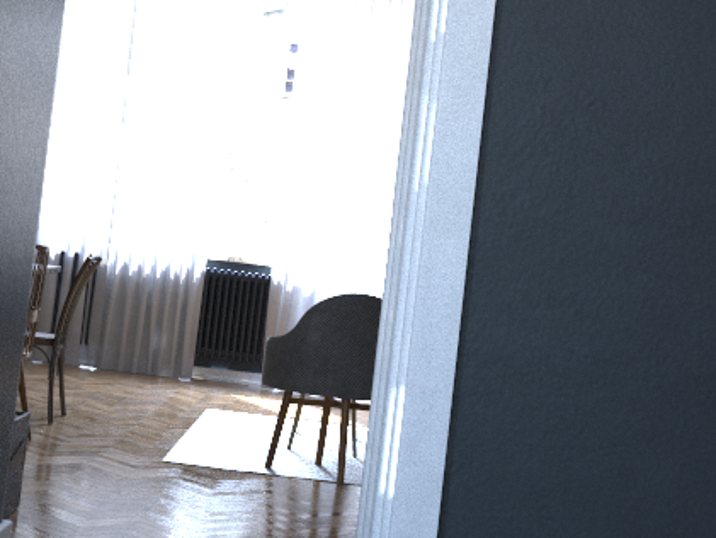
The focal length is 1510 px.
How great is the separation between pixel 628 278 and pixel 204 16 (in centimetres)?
778

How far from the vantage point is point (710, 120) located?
2426 millimetres

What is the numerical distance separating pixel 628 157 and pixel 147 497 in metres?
3.57

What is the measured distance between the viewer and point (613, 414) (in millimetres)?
2435

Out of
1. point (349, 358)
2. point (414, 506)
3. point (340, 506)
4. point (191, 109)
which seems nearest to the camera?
point (414, 506)

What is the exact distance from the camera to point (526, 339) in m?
2.43

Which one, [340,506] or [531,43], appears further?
[340,506]

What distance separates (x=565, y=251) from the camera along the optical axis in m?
2.43

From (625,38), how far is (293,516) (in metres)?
3.49

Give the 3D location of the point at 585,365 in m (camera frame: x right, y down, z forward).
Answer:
(0.36, 0.15, 2.43)

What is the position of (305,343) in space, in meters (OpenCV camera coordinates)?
(-0.23, 0.32, 6.50)

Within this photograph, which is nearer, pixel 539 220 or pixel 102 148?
pixel 539 220

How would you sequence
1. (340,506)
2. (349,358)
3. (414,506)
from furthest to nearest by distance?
(349,358) → (340,506) → (414,506)

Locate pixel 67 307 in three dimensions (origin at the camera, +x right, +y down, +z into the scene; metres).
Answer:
(-1.40, 0.18, 7.23)

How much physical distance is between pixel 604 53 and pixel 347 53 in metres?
7.53

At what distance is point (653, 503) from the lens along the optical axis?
2.44 metres

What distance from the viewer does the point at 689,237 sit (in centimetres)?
243

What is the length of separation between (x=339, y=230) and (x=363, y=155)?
1.70ft

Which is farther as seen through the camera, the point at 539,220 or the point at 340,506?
the point at 340,506

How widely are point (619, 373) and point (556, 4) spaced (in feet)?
1.97

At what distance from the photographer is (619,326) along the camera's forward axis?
95.7 inches

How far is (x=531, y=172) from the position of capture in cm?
243

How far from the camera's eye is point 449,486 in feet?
7.99
